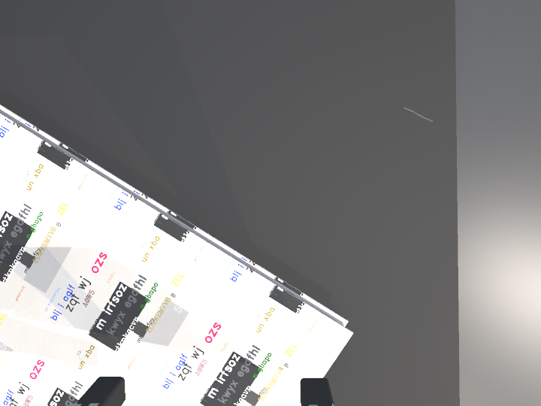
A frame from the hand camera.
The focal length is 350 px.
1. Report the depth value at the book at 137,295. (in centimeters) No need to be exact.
around 13 centimeters
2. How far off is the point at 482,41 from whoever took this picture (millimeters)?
around 135 millimeters
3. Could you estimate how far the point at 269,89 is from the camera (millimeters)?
around 137 millimeters
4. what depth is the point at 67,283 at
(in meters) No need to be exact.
around 0.14 meters
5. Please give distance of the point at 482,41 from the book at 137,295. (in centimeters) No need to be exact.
around 17 centimeters
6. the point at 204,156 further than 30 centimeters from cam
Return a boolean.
false
